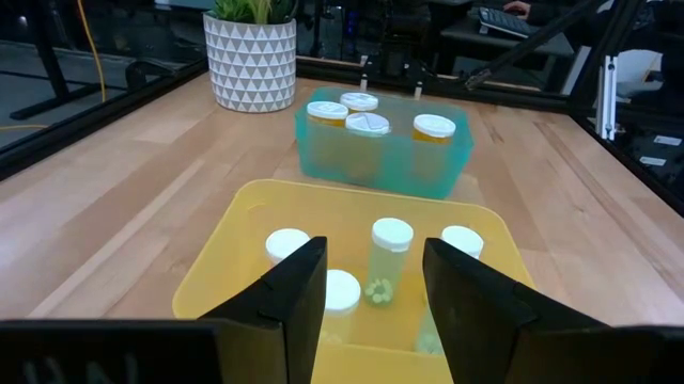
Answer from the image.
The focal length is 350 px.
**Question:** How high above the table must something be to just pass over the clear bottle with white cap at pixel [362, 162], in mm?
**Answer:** 67mm.

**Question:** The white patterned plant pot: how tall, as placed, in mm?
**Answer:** 119mm.

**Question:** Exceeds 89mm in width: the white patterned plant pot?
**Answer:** Yep.

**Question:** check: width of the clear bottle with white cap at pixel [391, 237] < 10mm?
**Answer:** Nope.

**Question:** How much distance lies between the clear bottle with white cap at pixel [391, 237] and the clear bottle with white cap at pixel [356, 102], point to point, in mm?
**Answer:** 241mm.

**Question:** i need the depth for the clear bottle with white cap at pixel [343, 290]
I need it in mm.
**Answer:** 185mm.

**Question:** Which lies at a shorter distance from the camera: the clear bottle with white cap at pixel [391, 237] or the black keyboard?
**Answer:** The clear bottle with white cap.

